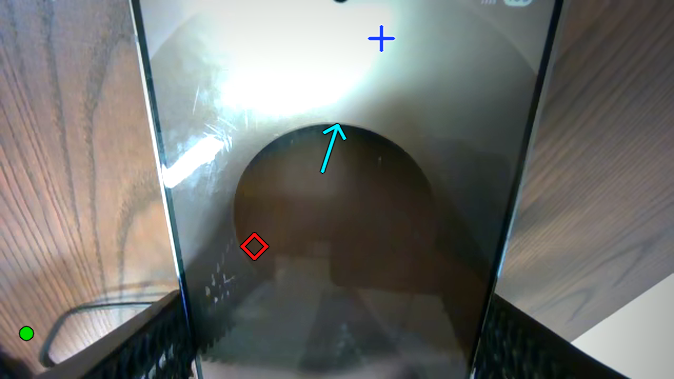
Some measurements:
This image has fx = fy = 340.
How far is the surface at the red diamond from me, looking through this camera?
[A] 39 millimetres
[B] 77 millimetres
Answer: B
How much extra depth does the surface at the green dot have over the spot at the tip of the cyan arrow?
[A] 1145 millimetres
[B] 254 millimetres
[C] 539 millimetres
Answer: B
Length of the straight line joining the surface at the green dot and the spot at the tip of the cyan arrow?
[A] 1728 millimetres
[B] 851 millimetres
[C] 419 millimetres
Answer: C
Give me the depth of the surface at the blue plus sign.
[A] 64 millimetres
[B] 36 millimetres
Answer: A
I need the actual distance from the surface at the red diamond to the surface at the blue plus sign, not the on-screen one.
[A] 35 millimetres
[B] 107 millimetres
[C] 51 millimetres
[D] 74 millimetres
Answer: C
